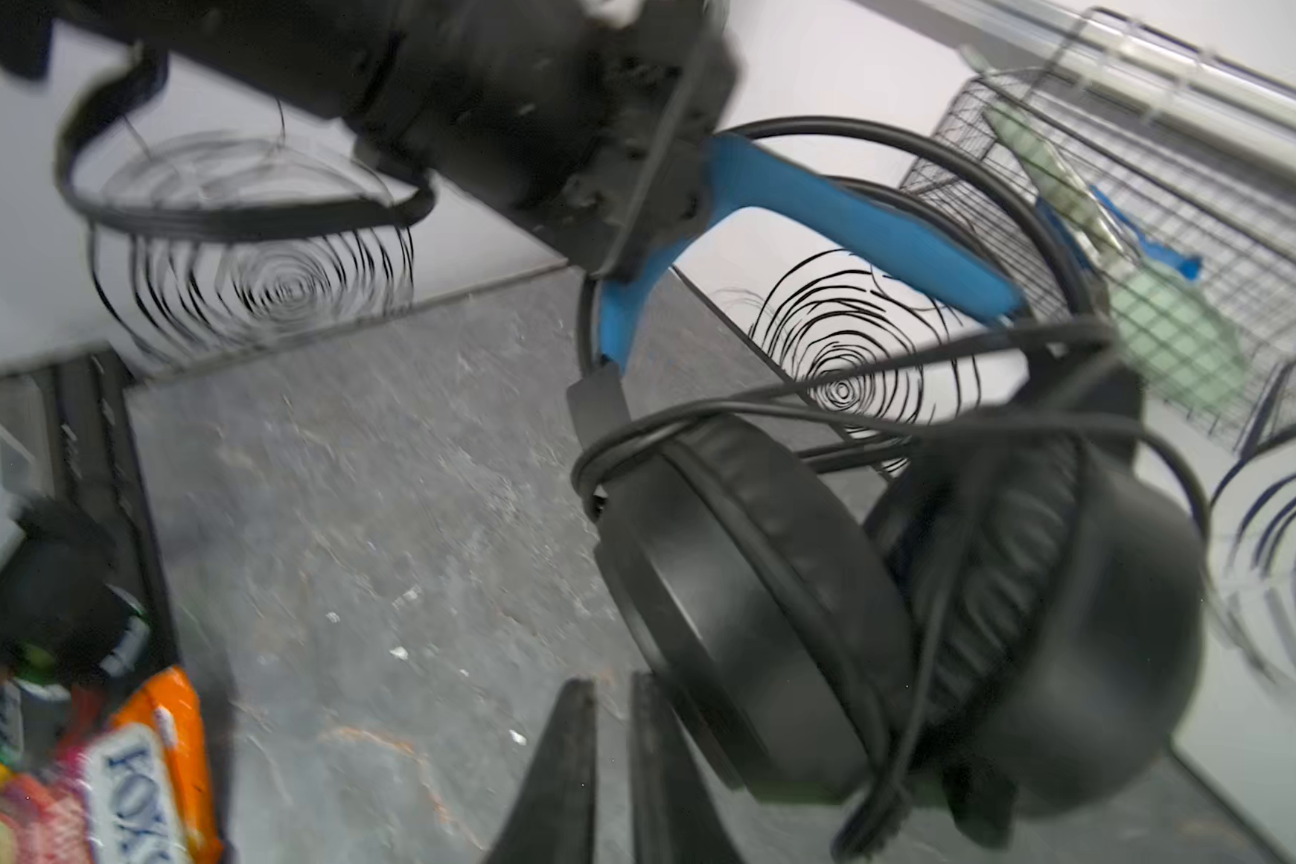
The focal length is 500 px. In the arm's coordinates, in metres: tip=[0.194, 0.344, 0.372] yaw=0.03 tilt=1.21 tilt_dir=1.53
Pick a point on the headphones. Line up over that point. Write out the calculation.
Headphones: at (931, 648)
Going straight down, the gripper lands at: (513, 845)
Offset right in the picture ≈ 0.072 m
Offset up in the picture ≈ 0.011 m
Picture right, in the arm's axes = (cos(yaw), sin(yaw)) = (cos(0.03), sin(0.03)) = (1.000, 0.030)
Picture up, in the arm's axes = (-sin(yaw), cos(yaw)) = (-0.030, 1.000)
Move = offset right × picture right + offset up × picture up = 0.072 × (1.000, 0.030) + 0.011 × (-0.030, 1.000) = (0.072, 0.013) m
Goal = tip + move = (0.194, 0.344) + (0.072, 0.013) = (0.266, 0.357) m
Length of the move = √(0.072² + 0.013²) = 0.073 m
Lined up before the move (within 0.02 m)? 0.073 ≥ 0.02, so no
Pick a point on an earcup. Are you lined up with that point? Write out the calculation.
Earcup: at (782, 515)
Going straight down, the gripper lands at: (513, 845)
Offset right in the picture ≈ 0.041 m
Offset up in the picture ≈ 0.036 m
Picture right, in the arm's axes = (cos(yaw), sin(yaw)) = (cos(0.03), sin(0.03)) = (1.000, 0.030)
Picture up, in the arm's axes = (-sin(yaw), cos(yaw)) = (-0.030, 1.000)
Move = offset right × picture right + offset up × picture up = 0.041 × (1.000, 0.030) + 0.036 × (-0.030, 1.000) = (0.040, 0.037) m
Goal = tip + move = (0.194, 0.344) + (0.040, 0.037) = (0.234, 0.381) m
Length of the move = √(0.040² + 0.037²) = 0.054 m
Lined up (within 0.02 m)? 0.054 ≥ 0.02, so no
